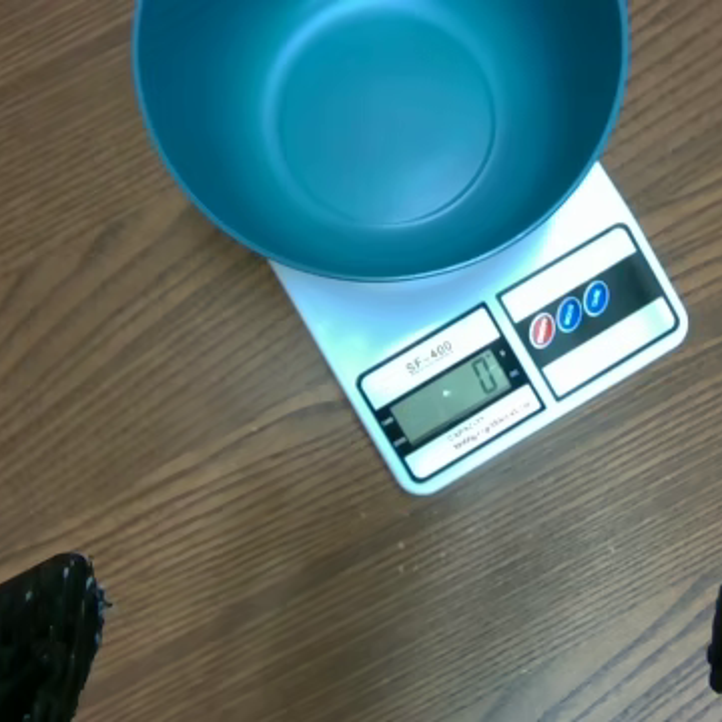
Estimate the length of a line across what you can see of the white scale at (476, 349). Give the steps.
True span ≈ 15.1 cm
Opposite edges: (342, 384), (633, 218)
Span in pixels = √((633 - 342)² + (384 - 218)²) = 335 px
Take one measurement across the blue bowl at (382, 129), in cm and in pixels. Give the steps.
True span ≈ 15.1 cm
Opposite edges: (155, 140), (604, 140)
Span in pixels = 604 - 155 = 449 px
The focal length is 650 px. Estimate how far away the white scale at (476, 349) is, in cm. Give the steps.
Depth = focal length · true span / span in pixels = 650 · 15.1 / 335 = 29.3 cm
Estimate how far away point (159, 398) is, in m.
0.309
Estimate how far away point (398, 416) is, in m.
0.290
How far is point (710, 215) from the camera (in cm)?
31.6
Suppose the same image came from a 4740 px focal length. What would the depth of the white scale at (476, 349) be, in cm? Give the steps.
Depth = focal length · true span / span in pixels = 4740 · 15.1 / 335 = 213.7 cm
